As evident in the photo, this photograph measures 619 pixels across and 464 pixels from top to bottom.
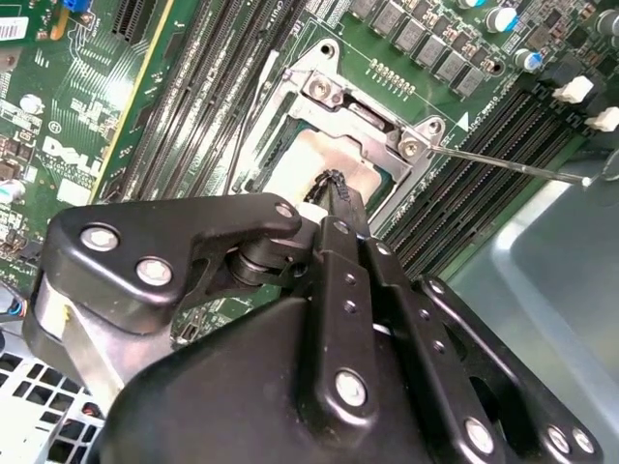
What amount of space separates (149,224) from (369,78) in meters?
0.113

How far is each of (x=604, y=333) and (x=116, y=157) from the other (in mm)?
188

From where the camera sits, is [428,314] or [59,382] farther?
[59,382]

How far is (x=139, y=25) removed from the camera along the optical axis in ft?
0.458

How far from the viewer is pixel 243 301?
0.709 ft

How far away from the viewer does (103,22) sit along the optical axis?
0.145m

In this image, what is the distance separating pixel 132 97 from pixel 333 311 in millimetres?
100

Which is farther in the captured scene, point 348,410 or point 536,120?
point 536,120

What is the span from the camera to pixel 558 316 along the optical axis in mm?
149

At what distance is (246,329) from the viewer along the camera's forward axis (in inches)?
3.02

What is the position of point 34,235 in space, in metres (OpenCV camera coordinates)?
(-0.138, 0.003, 0.191)

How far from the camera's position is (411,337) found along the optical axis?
0.286ft

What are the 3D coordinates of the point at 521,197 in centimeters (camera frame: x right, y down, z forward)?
(10.3, -1.5, 18.4)

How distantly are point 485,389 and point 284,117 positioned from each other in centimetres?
12.1

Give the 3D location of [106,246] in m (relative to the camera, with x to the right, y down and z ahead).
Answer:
(-0.038, 0.003, 0.072)

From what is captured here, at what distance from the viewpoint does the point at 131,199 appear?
0.177 metres

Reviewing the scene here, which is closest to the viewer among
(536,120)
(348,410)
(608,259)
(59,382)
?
(348,410)

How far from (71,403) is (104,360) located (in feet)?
0.743

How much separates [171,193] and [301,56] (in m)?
0.084

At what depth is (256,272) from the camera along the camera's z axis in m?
0.112

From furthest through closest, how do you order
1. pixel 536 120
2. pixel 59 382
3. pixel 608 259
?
pixel 59 382 > pixel 536 120 > pixel 608 259

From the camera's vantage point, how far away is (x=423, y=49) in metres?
0.145

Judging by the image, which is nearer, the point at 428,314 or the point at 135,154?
the point at 428,314
